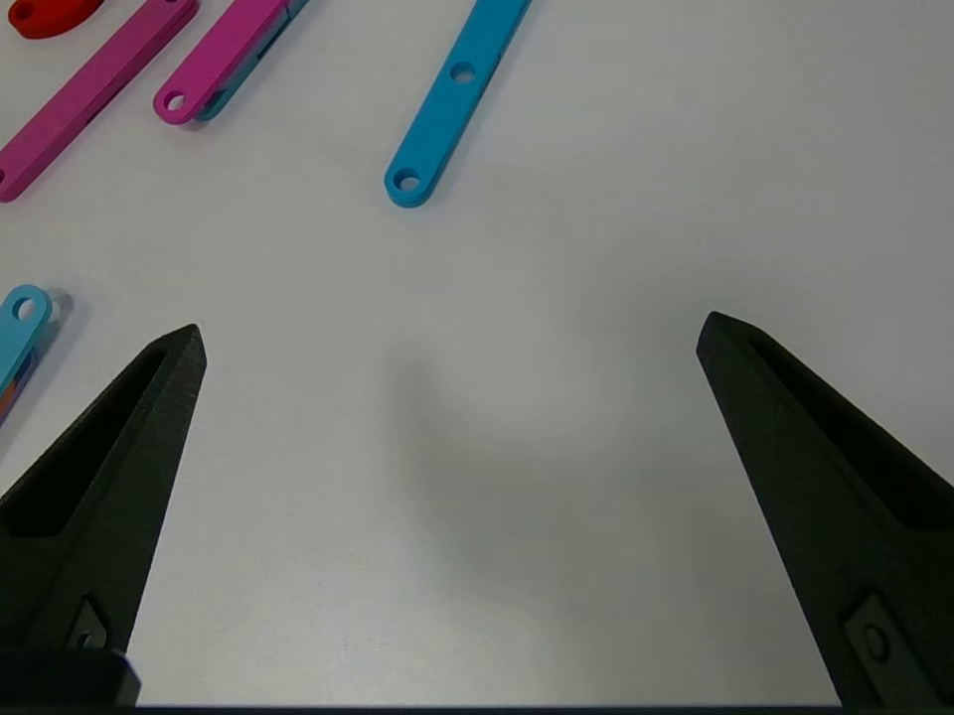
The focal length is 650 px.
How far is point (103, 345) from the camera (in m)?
0.252
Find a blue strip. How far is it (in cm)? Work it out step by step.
Pixel: (457, 90)
Endpoints: (432, 86), (475, 109)
Size in pixels = √((475 - 432)² + (109 - 86)²) = 49 px
Actual size ≈ 1.9 cm
Depth = focal length × actual size / size in pixels = 650 × 1.9 / 49 = 25.2 cm
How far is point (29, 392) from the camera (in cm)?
25.2
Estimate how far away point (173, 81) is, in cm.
26.5
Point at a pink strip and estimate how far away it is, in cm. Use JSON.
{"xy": [24, 165], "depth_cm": 27.3}
